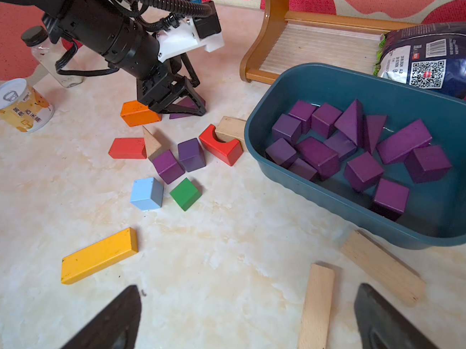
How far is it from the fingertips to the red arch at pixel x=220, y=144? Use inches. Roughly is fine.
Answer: 10 inches
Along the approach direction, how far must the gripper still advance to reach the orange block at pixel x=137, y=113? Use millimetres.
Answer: 326 millimetres
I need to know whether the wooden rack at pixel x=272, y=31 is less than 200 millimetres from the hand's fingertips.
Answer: no
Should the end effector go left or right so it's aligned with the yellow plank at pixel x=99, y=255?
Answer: left
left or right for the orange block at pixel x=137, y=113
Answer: left
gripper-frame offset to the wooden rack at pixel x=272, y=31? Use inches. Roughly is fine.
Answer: right by 2 inches, up by 4 inches, forward by 17 inches
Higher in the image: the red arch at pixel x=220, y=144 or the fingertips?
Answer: the red arch at pixel x=220, y=144
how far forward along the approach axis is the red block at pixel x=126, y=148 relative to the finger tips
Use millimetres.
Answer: 283 millimetres
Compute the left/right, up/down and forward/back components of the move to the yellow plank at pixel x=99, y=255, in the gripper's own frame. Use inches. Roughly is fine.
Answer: left by 7 inches, down by 6 inches, forward by 6 inches
